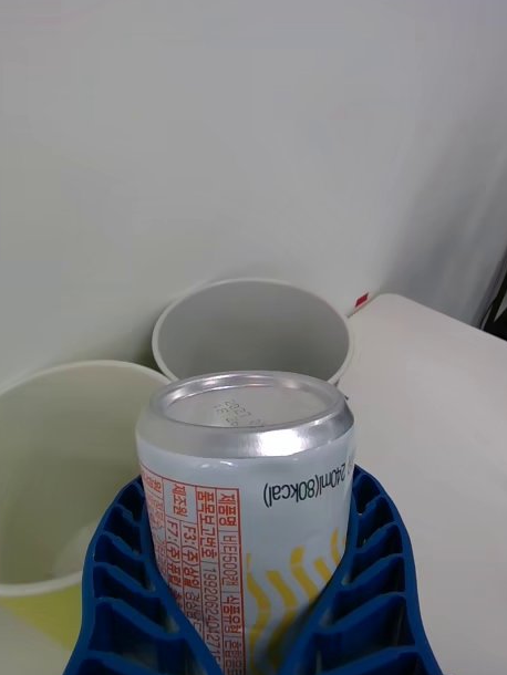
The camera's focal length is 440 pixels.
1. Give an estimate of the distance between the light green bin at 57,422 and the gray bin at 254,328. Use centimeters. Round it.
25cm or so.
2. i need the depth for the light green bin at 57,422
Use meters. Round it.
I'd say 0.43m.
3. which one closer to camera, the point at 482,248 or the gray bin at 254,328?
That's the gray bin at 254,328.
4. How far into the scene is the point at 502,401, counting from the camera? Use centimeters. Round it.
Around 70cm.
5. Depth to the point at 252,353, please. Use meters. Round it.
Approximately 0.57m.
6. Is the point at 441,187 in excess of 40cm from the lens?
Yes.
